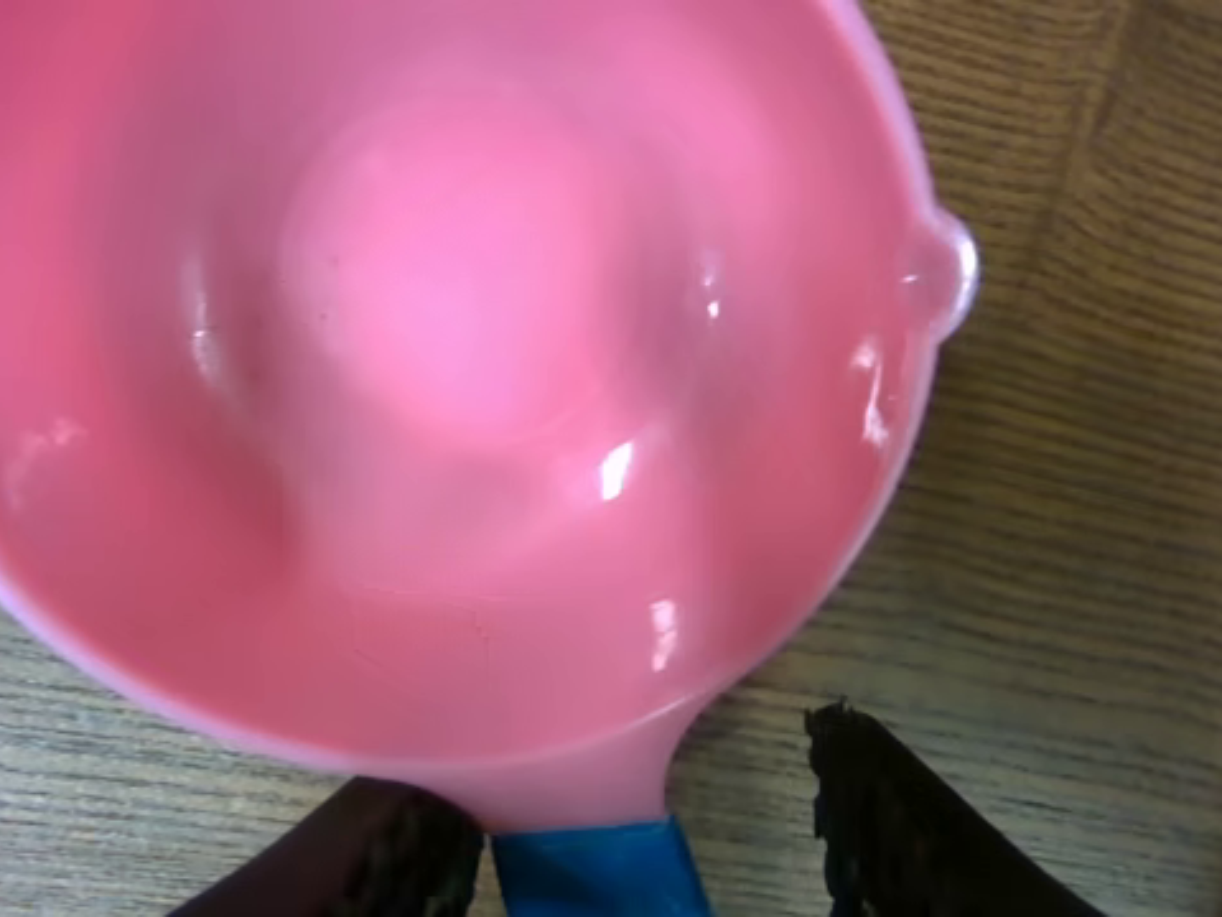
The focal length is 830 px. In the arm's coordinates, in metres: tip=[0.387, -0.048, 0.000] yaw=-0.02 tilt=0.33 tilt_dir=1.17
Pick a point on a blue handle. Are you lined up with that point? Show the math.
Blue handle: pixel (594, 874)
Going straight down, the gripper lands at: (657, 754)
Gap right in the image ≈ -0.008 m
Gap up in the image ≈ -0.004 m
Image right, in the arm's axes = (cos(yaw), sin(yaw)) = (cos(-0.02), sin(-0.02)) = (1.000, -0.020)
Image up, in the arm's axes = (-sin(yaw), cos(yaw)) = (0.020, 1.000)
Move = gap right × image right + gap up × image up = -0.008 × (1.000, -0.020) + (-0.004) × (0.020, 1.000) = (-0.008, -0.004) m
Target = tip + move = (0.387, -0.048) + (-0.008, -0.004) = (0.379, -0.052) m
Length of the move = √((-0.008)² + (-0.004)²) = 0.009 m
Lined up (within 0.02 m)? 0.009 < 0.02, so yes
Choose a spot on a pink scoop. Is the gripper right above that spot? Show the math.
Pink scoop: pixel (385, 357)
Going straight down, the gripper lands at: (657, 754)
Gap right in the image ≈ -0.029 m
Gap up in the image ≈ 0.045 m
Image right, in the arm's axes = (cos(yaw), sin(yaw)) = (cos(-0.02), sin(-0.02)) = (1.000, -0.020)
Image up, in the arm's axes = (-sin(yaw), cos(yaw)) = (0.020, 1.000)
Move = gap right × image right + gap up × image up = -0.029 × (1.000, -0.020) + 0.045 × (0.020, 1.000) = (-0.028, 0.046) m
Target = tip + move = (0.387, -0.048) + (-0.028, 0.046) = (0.359, -0.002) m
Length of the move = √((-0.028)² + 0.046²) = 0.054 m
Lined up (within 0.02 m)? 0.054 ≥ 0.02, so no
